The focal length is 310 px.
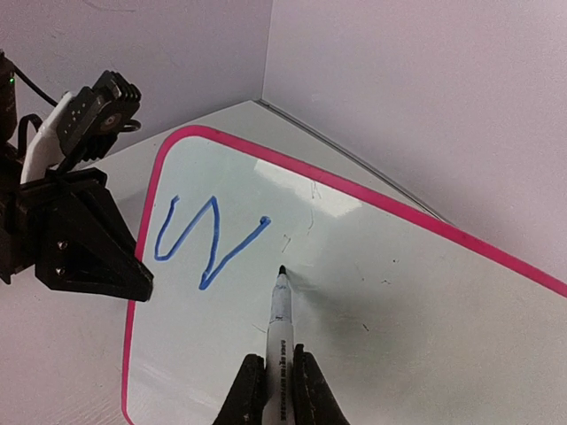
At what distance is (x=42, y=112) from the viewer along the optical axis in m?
0.380

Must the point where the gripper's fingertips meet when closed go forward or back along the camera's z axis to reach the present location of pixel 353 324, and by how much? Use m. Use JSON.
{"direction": "forward", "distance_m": 0.043}

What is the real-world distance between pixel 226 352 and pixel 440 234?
5.14 inches

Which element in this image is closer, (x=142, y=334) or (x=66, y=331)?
(x=142, y=334)

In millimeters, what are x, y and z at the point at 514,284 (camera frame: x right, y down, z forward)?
(109, 33, 109)

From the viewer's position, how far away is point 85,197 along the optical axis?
17.6cm

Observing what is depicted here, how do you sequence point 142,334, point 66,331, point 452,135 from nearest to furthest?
point 142,334 → point 66,331 → point 452,135

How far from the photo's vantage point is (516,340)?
110 mm

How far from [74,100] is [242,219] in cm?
11.6

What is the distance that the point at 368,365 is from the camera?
13.7 cm

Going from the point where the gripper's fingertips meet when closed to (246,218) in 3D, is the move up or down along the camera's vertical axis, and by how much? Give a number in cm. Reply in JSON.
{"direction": "up", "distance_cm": 4.8}

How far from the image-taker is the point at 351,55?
1.685ft

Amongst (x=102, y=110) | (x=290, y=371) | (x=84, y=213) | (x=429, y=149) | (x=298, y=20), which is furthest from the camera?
(x=298, y=20)

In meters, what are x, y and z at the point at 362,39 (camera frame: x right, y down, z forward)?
(0.156, -0.314, 0.478)

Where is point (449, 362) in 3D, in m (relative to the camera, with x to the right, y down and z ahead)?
(0.086, 0.075, 0.123)

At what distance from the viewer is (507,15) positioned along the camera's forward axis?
0.281 metres

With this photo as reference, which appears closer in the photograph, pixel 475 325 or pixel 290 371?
pixel 290 371

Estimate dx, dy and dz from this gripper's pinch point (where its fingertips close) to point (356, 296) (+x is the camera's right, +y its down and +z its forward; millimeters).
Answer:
(34, -13, 40)

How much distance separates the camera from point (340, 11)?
18.80 inches

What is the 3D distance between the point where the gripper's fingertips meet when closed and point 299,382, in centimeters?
1.9

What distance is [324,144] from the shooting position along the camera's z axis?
0.601 m

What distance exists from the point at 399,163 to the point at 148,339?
52.3 cm

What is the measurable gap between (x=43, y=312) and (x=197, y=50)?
0.528 meters

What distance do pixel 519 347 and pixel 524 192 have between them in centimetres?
40.3

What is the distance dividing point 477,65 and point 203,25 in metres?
0.491

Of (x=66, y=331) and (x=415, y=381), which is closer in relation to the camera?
(x=415, y=381)

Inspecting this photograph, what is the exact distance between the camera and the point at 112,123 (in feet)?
0.514
